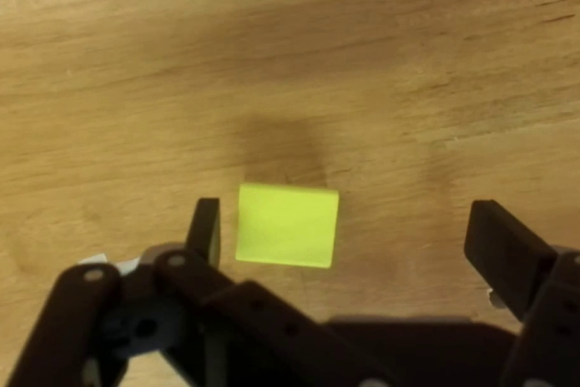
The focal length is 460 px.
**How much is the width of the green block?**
approximately 3.3 cm

